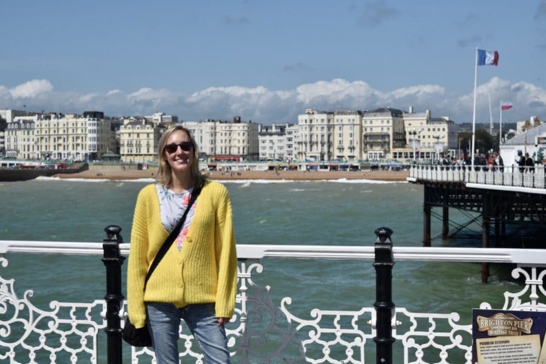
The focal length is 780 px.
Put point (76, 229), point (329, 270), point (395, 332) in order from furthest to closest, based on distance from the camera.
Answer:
point (76, 229), point (329, 270), point (395, 332)

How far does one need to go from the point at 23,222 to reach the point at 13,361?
45.8m

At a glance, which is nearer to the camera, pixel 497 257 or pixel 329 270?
pixel 497 257

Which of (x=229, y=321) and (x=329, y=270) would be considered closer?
(x=229, y=321)

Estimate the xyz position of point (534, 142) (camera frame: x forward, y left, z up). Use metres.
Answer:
(42.94, -14.35, 2.18)

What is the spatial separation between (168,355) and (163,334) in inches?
4.9

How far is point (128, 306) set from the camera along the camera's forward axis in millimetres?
4293

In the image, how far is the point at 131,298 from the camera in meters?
4.29

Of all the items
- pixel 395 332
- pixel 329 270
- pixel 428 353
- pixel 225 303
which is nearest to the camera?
pixel 225 303

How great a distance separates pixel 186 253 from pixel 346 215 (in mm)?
51910

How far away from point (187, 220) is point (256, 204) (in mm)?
66461

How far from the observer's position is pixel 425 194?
1411 inches

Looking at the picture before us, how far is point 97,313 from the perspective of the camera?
16.6 meters

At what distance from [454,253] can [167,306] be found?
6.07 ft

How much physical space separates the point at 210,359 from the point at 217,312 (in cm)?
27

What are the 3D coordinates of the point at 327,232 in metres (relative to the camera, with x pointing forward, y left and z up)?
(42.62, -2.96, -2.73)

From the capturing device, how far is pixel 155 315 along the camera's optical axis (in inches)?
169

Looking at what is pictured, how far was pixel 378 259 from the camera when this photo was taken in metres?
4.74

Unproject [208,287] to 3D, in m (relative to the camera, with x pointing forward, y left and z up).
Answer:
(4.27, 0.35, -0.57)

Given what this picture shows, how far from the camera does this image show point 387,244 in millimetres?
4688

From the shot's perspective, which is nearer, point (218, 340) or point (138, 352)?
point (218, 340)

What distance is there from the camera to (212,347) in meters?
4.25

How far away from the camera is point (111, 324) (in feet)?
16.7
